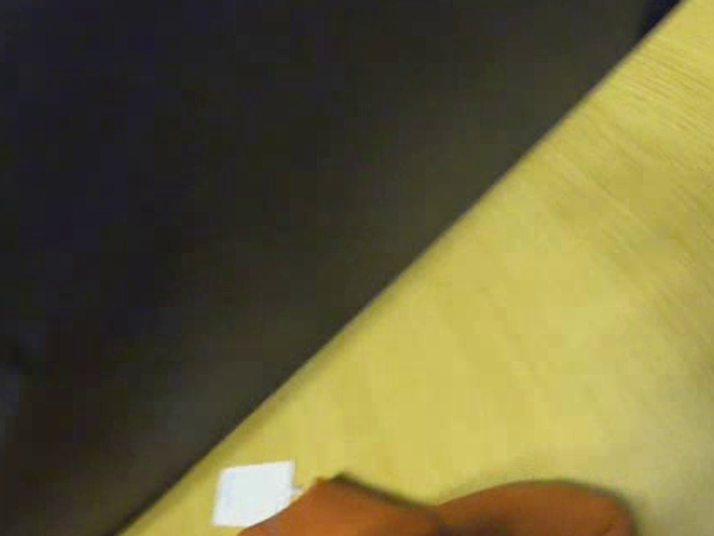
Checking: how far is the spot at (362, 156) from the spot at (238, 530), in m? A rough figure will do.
The distance is about 0.30 m.

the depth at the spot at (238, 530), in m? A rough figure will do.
Estimated at 0.34 m.

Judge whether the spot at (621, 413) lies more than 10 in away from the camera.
no

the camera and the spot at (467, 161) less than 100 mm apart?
no

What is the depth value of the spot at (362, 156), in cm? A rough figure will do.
Roughly 24 cm from the viewpoint.

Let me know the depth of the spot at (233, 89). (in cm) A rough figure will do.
Roughly 18 cm.

